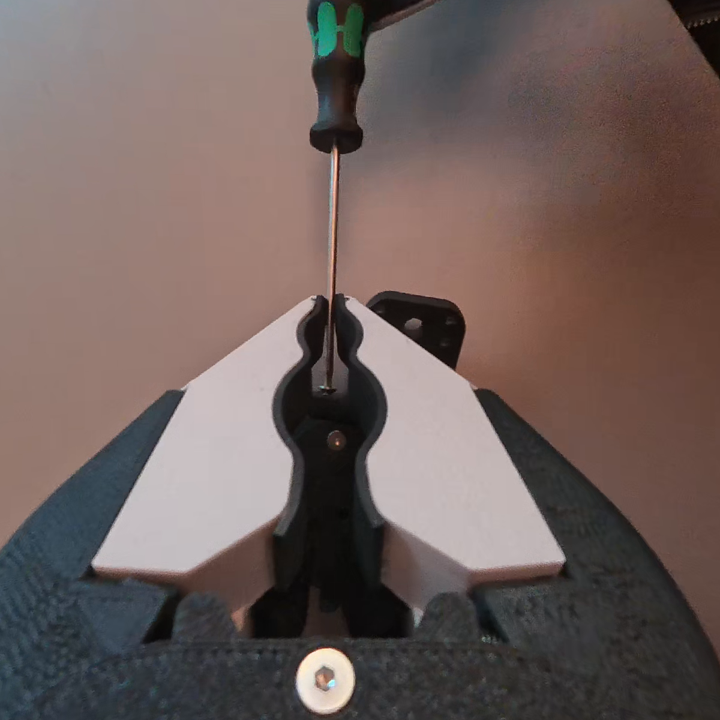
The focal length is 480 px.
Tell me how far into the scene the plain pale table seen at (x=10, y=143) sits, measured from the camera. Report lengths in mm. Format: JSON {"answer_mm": 184}
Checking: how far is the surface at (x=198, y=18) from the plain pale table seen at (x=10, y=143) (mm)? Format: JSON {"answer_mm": 95}
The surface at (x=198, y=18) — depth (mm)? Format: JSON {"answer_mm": 201}
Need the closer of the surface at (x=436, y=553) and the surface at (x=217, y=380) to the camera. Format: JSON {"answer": "surface at (x=436, y=553)"}
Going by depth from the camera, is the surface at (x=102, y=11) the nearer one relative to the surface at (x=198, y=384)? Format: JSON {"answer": false}
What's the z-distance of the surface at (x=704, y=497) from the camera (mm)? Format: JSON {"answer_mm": 173}
